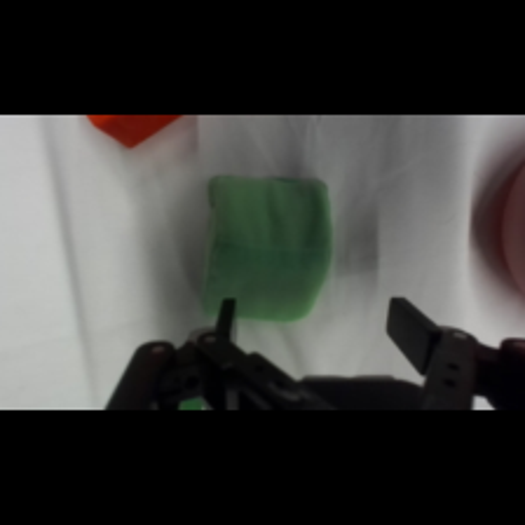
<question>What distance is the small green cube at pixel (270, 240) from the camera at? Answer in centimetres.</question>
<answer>16.5 cm</answer>
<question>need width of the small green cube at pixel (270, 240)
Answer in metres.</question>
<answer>0.072 m</answer>
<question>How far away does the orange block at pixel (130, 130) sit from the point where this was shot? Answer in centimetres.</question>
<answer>16.4 cm</answer>
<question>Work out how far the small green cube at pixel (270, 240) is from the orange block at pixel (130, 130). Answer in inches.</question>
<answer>4.1 in</answer>
